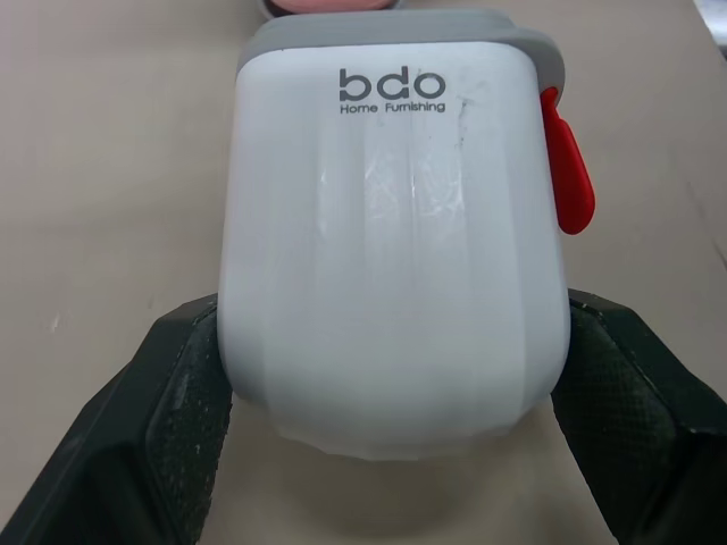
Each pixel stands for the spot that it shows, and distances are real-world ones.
Operator: Next, the distance between pixel (351, 268) and pixel (259, 240).
Robot: The distance separating pixel (351, 268) and pixel (259, 240) is roughly 1.7 cm.
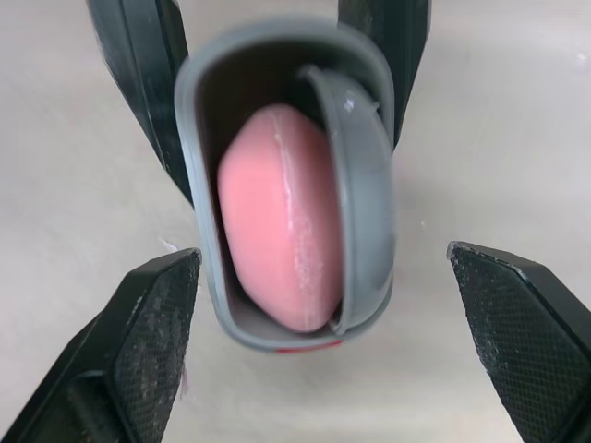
Operator: Next, the distance between pixel (166, 352) and pixel (290, 348).
Robot: The distance separating pixel (166, 352) and pixel (290, 348) is roughly 3.1 cm.
